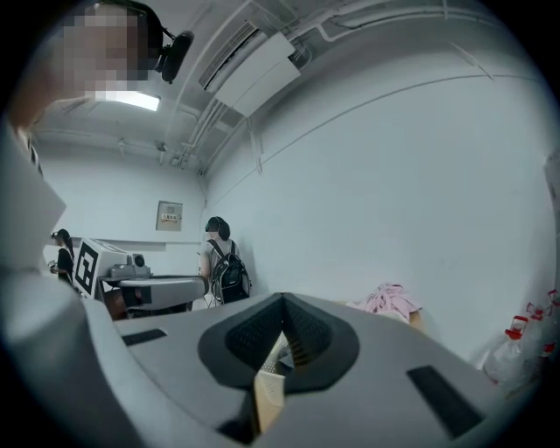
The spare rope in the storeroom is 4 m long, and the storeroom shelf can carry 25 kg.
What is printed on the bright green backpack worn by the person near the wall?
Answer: The backpack near the wall is black, not bright green.
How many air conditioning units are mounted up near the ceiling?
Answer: One
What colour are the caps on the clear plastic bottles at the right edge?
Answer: Red
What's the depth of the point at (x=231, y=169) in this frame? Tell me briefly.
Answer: It's roughly 197.4 cm from the lens.
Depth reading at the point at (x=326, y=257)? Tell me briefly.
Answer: Roughly 91.3 cm.
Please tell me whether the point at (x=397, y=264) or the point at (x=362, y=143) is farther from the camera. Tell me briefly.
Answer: I'd go with the point at (x=362, y=143).
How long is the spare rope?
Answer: 4 m
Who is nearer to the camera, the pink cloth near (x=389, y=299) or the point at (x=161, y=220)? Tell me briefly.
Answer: I'd say the pink cloth near (x=389, y=299).
